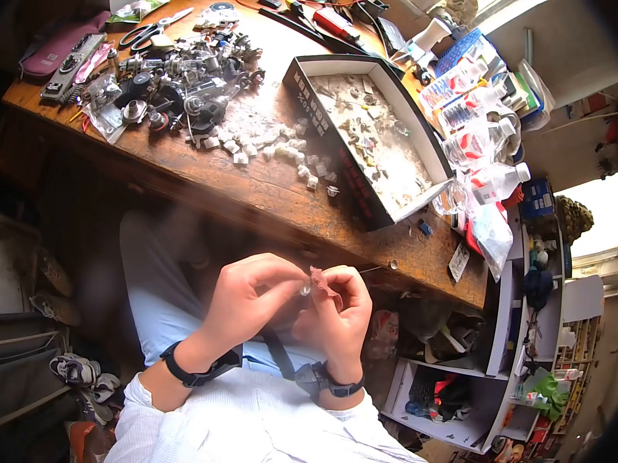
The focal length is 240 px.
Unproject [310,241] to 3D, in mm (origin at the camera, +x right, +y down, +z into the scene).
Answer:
(3, 19, 430)

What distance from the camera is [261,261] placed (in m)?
0.24

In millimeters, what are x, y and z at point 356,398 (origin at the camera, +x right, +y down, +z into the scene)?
(80, 273, 314)

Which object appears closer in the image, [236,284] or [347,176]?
[236,284]

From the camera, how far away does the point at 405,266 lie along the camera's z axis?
400 millimetres

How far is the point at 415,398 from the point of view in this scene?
1220mm

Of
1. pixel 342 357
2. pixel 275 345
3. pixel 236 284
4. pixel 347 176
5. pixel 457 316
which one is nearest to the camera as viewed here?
pixel 236 284

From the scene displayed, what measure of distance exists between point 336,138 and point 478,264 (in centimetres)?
52.1

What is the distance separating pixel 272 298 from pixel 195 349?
0.347ft

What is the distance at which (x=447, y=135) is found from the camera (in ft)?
1.88

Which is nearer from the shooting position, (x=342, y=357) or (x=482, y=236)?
(x=342, y=357)

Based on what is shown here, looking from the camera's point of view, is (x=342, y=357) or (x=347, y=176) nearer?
(x=342, y=357)

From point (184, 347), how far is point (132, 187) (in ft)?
0.90

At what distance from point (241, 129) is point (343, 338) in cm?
30.9

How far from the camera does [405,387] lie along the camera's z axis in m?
1.25

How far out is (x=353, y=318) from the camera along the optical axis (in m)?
0.26

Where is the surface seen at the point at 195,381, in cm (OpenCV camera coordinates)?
(-13.9, 18.8, 23.0)

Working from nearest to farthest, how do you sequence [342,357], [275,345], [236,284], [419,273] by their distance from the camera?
[236,284] < [342,357] < [419,273] < [275,345]

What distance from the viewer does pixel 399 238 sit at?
40.2 cm

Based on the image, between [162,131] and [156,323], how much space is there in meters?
0.37

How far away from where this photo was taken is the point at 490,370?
0.77 meters

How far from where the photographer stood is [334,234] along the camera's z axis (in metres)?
0.35

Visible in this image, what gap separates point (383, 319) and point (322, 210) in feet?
3.70
